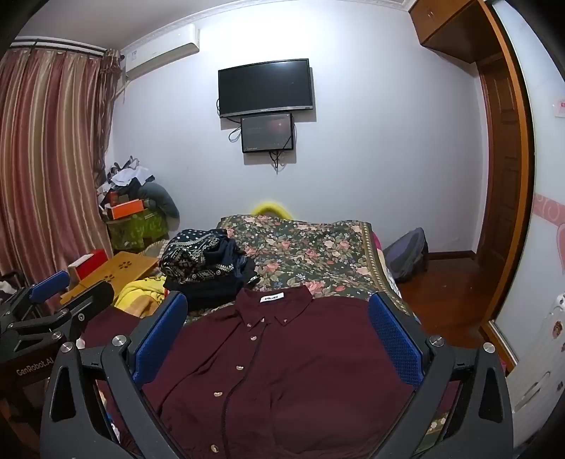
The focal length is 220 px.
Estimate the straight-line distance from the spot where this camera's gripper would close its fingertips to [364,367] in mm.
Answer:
267

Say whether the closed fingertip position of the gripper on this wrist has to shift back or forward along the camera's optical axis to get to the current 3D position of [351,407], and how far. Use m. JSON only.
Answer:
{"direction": "forward", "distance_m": 0.079}

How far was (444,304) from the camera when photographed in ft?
3.646

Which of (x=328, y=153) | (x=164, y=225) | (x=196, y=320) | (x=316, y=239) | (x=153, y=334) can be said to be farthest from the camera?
(x=164, y=225)

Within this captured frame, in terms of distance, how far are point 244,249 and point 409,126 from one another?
1.606 meters

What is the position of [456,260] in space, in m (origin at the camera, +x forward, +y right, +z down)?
(1.609, 1.794, 0.264)

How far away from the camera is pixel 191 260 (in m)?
0.565

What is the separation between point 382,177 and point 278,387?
5.564ft

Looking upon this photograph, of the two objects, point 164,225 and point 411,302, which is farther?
point 164,225

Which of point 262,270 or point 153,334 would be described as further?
point 262,270

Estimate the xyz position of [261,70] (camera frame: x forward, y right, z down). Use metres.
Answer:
(1.354, -0.115, -1.278)

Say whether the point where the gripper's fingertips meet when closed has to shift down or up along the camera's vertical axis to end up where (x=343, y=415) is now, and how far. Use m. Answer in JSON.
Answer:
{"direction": "down", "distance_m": 0.198}

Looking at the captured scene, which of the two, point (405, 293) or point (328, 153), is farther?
point (328, 153)

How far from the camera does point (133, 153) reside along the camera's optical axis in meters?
1.774

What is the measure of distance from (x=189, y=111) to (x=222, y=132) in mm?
396

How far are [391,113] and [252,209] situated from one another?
1.424 meters

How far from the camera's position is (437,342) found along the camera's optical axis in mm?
61

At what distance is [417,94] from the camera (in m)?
1.253

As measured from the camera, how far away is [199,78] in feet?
4.805

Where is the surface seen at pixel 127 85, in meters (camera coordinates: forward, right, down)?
(1.510, -1.594, -1.594)

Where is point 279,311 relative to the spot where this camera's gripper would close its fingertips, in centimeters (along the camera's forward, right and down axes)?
(36.6, 0.8, 14.9)

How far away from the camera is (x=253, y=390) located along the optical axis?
26.1 cm

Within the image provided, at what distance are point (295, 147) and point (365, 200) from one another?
702 mm

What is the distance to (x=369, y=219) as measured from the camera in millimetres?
1698

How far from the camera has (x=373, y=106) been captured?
137.5cm

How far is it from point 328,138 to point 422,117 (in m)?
0.883

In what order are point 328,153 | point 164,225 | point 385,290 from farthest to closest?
1. point 164,225
2. point 328,153
3. point 385,290
